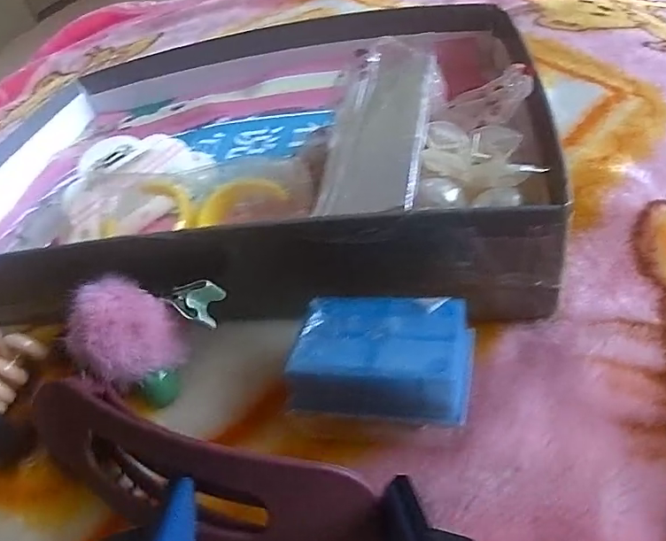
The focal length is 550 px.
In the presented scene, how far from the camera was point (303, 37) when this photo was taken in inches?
13.08

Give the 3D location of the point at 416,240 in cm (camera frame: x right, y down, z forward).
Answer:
(2.2, -0.8, 14.2)

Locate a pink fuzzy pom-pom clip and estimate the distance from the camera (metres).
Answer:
(126, 328), 0.147 metres

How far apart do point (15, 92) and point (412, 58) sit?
0.633m

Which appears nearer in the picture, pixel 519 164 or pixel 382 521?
pixel 382 521

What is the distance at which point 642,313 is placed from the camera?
0.462ft

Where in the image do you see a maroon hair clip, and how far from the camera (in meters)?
(241, 483), 0.106 meters

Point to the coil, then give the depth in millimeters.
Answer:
(2, 377), 166 millimeters

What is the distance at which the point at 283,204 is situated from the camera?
190 millimetres

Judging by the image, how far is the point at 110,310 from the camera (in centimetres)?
14.9

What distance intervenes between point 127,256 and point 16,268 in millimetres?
54

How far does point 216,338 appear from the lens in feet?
0.574

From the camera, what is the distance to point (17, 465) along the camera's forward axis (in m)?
0.153

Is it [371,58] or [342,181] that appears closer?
[342,181]

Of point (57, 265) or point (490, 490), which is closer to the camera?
point (490, 490)

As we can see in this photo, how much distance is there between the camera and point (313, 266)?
6.08 inches

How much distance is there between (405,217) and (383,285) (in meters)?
0.025

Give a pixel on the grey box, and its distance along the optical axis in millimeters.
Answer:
[294, 262], 154 millimeters

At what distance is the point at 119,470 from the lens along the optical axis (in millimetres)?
128

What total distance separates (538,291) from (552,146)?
0.148 feet

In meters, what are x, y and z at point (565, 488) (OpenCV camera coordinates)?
(0.055, 0.048, 0.110)

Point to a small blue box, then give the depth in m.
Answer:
(383, 364), 0.122 m
